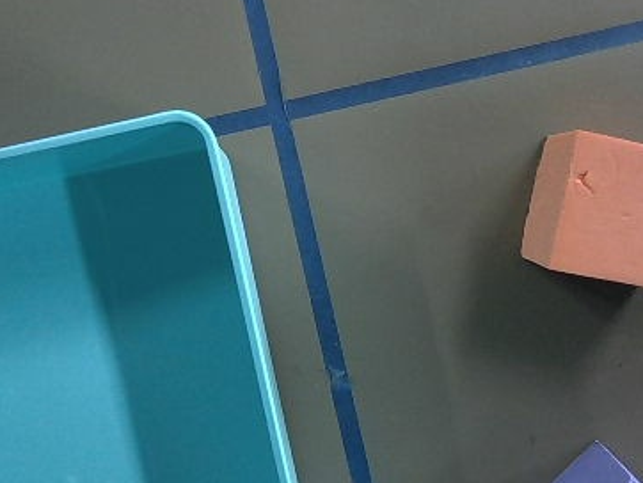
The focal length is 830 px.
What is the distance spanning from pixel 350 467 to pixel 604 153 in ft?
0.65

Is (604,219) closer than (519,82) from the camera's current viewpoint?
Yes

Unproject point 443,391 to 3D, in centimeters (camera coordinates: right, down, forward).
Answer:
(6.1, 7.5, 41.5)

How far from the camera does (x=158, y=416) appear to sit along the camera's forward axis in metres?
0.41

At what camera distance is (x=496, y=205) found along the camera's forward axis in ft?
1.33

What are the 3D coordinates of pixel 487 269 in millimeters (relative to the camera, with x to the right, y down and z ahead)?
(82, 14, 409)

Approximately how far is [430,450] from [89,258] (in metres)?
0.19

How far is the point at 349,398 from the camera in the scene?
415 mm

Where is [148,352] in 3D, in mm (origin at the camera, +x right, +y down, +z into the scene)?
(-85, 55, 413)

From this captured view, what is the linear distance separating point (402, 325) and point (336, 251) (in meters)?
0.05

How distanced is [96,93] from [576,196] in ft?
0.76

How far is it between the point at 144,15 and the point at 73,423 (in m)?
0.20

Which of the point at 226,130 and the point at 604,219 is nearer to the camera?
the point at 604,219

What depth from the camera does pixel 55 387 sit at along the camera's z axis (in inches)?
16.32

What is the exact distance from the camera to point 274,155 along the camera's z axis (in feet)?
1.33

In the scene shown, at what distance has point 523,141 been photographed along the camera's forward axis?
1.322 feet

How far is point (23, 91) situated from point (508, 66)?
0.24 metres

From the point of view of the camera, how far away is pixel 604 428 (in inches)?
16.37

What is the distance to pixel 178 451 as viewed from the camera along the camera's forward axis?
16.42 inches

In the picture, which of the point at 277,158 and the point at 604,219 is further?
the point at 277,158

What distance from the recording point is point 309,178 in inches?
15.97
